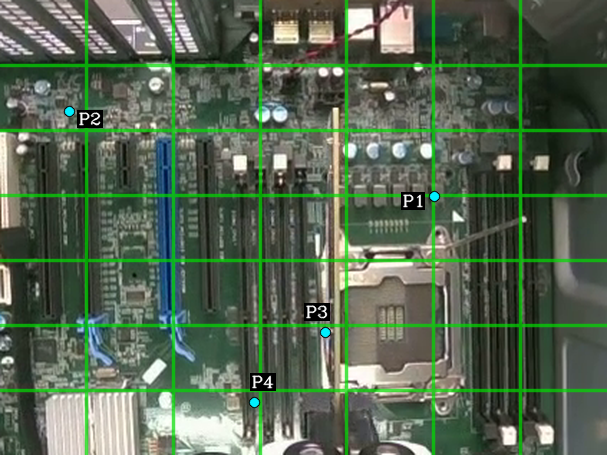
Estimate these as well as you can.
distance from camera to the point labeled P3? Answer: Roughly 30.2 centimetres.
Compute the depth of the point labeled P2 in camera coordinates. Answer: Its depth is about 29.4 centimetres.
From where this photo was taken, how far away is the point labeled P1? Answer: That's 29.9 centimetres.
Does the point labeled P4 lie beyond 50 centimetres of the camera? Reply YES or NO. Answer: NO.
